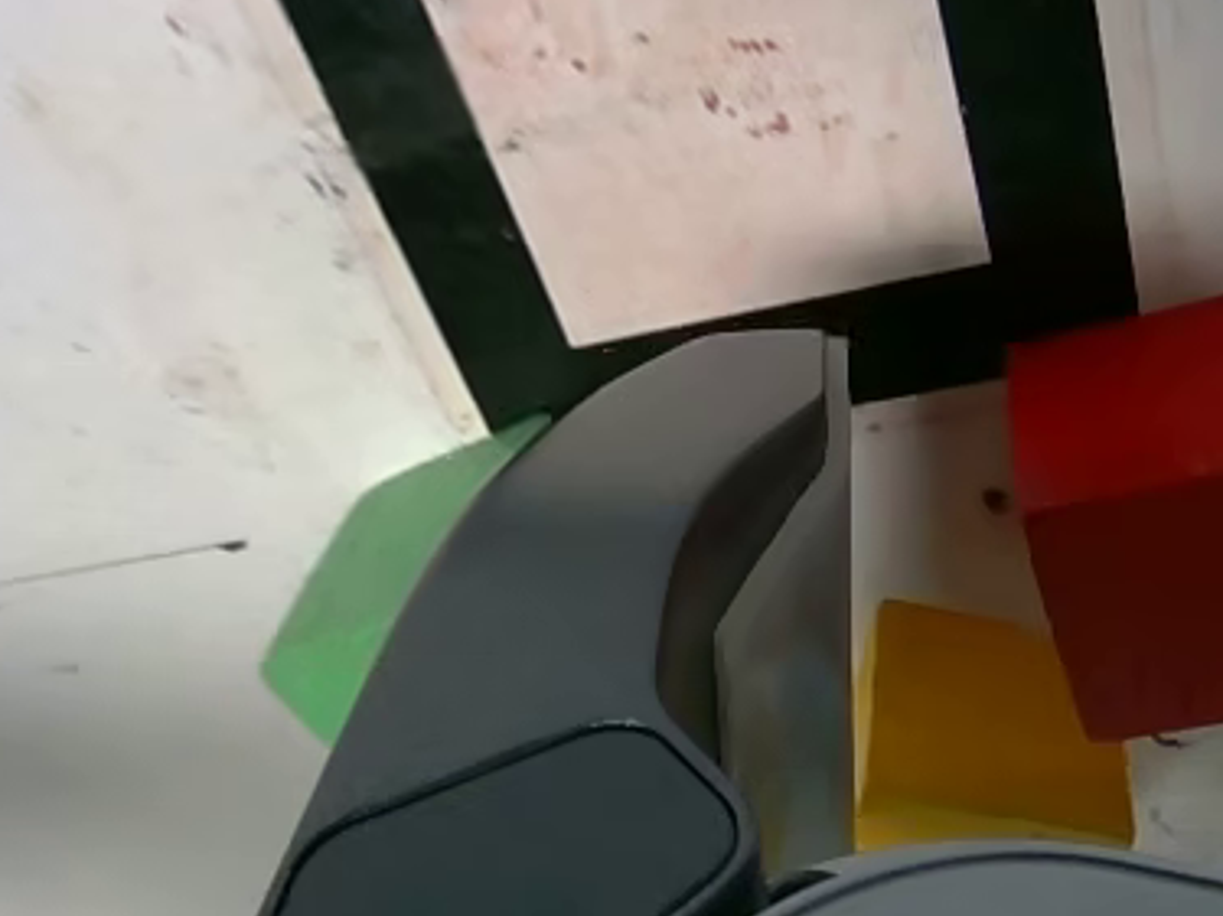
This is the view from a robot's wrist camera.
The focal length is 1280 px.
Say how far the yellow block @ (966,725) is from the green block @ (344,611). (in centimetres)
9.0 centimetres
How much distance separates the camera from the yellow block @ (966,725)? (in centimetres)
18.7 centimetres
